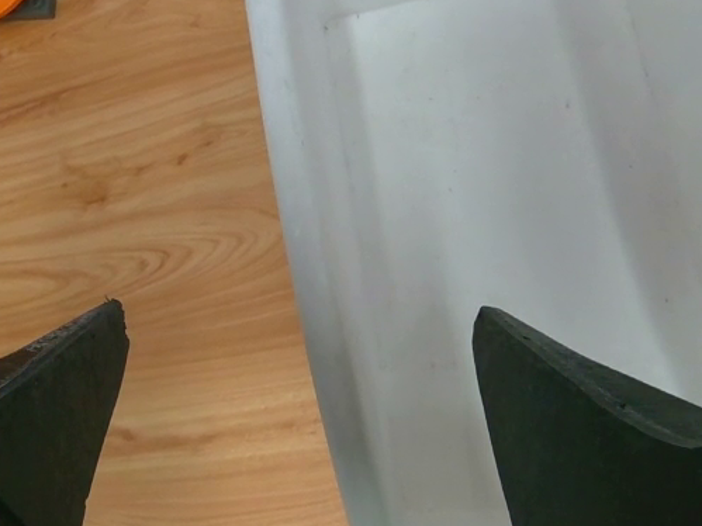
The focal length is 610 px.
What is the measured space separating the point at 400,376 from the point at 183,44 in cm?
33.8

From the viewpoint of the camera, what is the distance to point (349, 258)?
0.529 ft

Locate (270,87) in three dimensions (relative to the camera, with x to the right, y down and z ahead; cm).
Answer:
(-1.7, -3.8, 12.8)

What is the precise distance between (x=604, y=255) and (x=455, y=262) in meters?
0.04

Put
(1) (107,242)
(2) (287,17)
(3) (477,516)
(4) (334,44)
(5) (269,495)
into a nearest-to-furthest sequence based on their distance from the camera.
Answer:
(2) (287,17), (3) (477,516), (4) (334,44), (5) (269,495), (1) (107,242)

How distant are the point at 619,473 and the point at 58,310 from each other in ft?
1.34

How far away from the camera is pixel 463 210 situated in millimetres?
179

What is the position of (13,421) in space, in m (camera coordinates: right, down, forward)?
(-0.050, 0.024, 0.087)

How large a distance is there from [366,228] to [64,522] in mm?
109

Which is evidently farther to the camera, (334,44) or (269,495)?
(269,495)

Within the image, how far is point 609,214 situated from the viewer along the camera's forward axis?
0.567 feet

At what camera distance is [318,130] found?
0.15 metres

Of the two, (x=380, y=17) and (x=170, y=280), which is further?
(x=170, y=280)

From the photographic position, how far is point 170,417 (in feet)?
1.30

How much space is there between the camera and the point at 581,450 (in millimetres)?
97

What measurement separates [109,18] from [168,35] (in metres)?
0.05

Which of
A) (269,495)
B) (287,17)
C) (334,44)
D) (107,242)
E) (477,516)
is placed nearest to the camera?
(287,17)

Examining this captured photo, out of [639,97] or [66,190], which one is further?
[66,190]

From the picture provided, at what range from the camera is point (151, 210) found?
0.41 meters

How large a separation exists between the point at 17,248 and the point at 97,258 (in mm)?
66

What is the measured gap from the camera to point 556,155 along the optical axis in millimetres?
177

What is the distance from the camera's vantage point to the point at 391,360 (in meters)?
0.18

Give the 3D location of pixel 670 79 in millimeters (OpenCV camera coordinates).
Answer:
(82, -47, 161)
